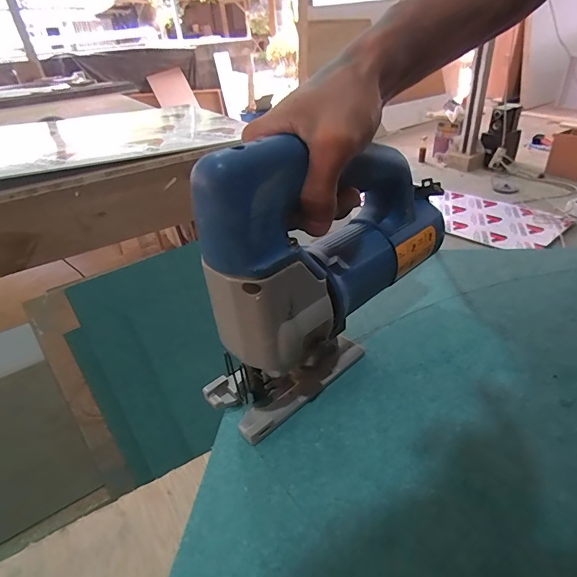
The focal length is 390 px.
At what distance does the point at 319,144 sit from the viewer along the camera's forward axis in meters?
0.231

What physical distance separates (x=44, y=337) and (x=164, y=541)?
90.1cm

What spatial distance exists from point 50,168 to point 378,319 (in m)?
0.892

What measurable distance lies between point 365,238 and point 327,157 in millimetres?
118

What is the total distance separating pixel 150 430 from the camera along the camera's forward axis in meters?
1.063

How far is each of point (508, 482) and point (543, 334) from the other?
170 mm

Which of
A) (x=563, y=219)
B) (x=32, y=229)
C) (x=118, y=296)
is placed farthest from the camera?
(x=563, y=219)

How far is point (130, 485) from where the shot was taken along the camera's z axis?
1.004 m

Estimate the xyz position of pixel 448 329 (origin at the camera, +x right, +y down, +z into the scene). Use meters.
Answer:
(0.158, 0.041, 0.385)

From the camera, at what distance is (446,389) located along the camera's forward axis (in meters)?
0.325

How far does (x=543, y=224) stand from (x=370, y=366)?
2.369m

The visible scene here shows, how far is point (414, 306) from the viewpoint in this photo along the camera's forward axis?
424 mm

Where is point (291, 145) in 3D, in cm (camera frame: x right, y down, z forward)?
(0.2, -8.8, 24.2)

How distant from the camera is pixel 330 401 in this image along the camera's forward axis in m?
0.325

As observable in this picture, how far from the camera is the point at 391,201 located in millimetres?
331

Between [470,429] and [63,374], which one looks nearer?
[470,429]

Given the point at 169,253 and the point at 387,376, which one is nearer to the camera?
the point at 387,376

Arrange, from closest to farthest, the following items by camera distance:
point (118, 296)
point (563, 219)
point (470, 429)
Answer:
point (470, 429), point (118, 296), point (563, 219)

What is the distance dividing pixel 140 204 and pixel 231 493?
927 millimetres

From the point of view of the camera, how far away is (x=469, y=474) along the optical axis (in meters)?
0.261

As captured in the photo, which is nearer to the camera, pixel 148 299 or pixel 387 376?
pixel 387 376

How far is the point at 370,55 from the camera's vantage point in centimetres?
25.1

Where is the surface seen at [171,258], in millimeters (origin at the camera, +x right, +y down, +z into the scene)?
(-326, -84, 1092)
